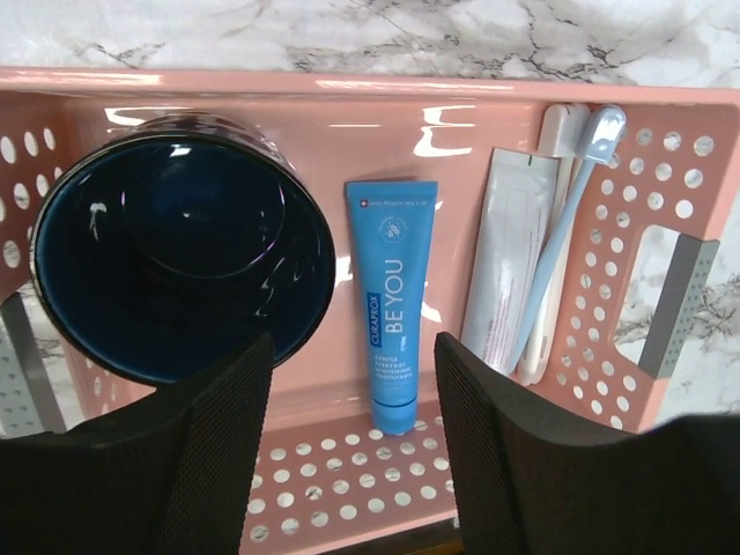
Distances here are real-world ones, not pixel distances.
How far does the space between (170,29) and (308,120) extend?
6.7 cm

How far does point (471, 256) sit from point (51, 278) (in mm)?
207

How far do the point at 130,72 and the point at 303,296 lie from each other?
0.09 metres

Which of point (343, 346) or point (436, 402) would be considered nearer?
point (343, 346)

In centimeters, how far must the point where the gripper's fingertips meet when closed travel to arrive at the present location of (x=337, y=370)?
13.3

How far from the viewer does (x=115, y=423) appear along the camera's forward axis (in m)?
0.07

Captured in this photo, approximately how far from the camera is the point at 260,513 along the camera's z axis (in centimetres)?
22.9

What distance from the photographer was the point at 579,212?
0.28 meters

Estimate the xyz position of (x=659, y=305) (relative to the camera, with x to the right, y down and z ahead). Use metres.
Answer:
(0.149, 0.012, 0.235)

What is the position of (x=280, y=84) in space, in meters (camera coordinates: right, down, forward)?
(-0.027, -0.058, 0.131)

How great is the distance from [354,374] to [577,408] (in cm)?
15.2

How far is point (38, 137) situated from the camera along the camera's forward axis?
160 mm

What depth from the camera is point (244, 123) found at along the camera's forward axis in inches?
8.12

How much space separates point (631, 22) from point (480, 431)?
10.48 inches

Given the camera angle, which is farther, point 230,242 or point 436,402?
point 436,402

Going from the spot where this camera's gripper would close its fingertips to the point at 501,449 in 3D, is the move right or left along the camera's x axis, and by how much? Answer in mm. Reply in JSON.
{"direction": "right", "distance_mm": 26}

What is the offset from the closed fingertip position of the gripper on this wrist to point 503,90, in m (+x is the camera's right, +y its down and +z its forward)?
(0.050, -0.083, 0.001)

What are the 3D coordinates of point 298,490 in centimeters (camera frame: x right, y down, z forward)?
(-4.0, 11.1, 24.2)

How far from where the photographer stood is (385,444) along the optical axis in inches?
10.73

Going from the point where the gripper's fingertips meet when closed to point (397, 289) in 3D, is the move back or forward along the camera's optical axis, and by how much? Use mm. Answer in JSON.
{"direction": "forward", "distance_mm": 90}

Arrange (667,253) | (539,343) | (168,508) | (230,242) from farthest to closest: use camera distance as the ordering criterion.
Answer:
(667,253)
(539,343)
(230,242)
(168,508)

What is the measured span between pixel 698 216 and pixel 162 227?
24.7 cm

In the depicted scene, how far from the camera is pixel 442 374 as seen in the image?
12.3 centimetres

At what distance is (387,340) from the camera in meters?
0.25

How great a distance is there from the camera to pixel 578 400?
0.30 m

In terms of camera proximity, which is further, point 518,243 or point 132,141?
point 518,243

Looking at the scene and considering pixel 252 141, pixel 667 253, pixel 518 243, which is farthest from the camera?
pixel 667 253
